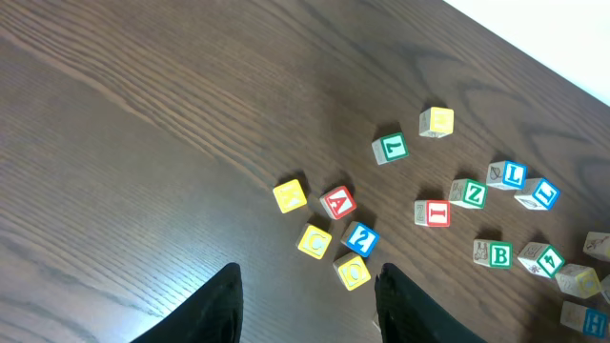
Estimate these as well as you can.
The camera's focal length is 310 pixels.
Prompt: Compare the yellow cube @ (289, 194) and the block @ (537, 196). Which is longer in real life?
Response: The block.

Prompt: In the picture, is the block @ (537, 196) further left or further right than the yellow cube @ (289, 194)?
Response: Right.

